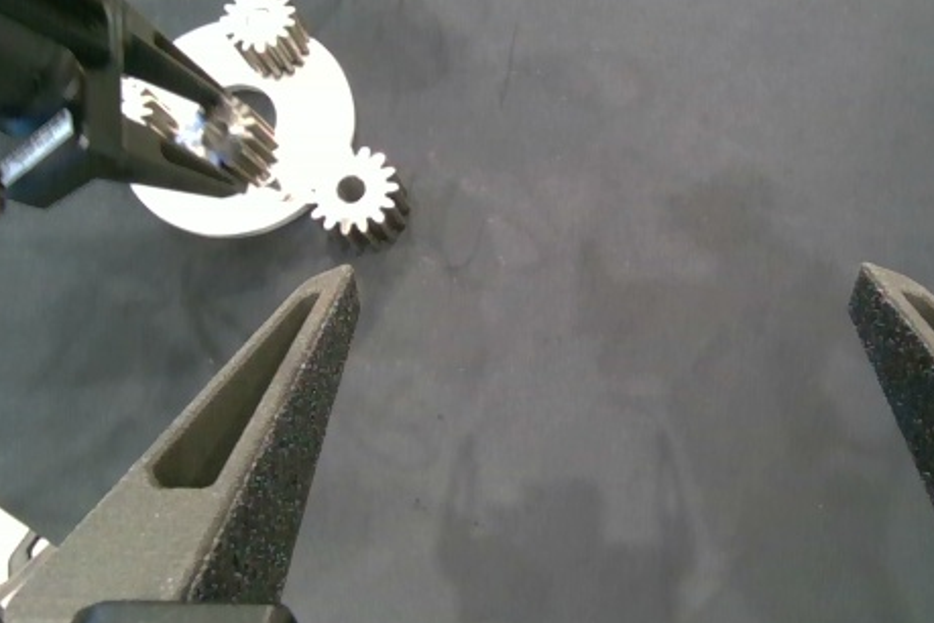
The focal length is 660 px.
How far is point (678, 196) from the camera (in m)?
0.383
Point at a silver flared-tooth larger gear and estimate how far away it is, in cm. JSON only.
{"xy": [261, 19], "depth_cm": 37.5}
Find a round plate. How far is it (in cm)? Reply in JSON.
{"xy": [312, 98], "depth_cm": 39.2}
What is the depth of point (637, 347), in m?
0.365
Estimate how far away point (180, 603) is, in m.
0.064
